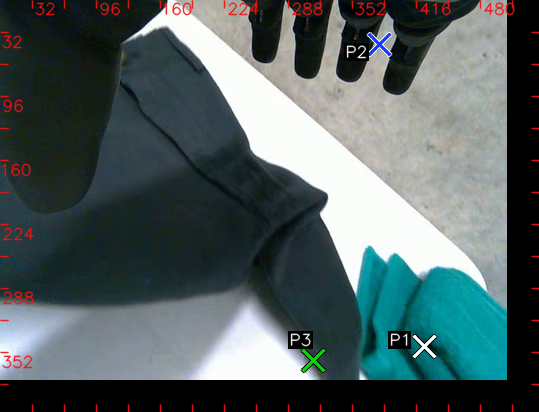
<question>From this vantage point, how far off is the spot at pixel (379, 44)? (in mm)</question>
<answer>527 millimetres</answer>
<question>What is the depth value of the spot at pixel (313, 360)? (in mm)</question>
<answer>236 millimetres</answer>
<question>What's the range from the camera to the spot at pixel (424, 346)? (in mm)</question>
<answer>271 millimetres</answer>
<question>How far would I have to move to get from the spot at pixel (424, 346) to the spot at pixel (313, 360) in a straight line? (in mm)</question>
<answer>110 millimetres</answer>
